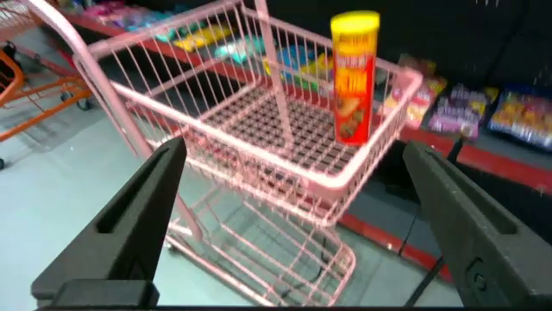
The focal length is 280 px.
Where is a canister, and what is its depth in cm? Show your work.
Pixel: (354, 78)
Edge pixels: (334, 78), (374, 78)
Span in pixels = 374 - 334 = 40 px
True span ≈ 6.3 cm
Distance = focal length · true span / span in pixels = 280 · 6.3 / 40 = 44.1 cm
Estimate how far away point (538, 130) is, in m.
0.637
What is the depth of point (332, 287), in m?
0.913
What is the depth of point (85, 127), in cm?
157.7
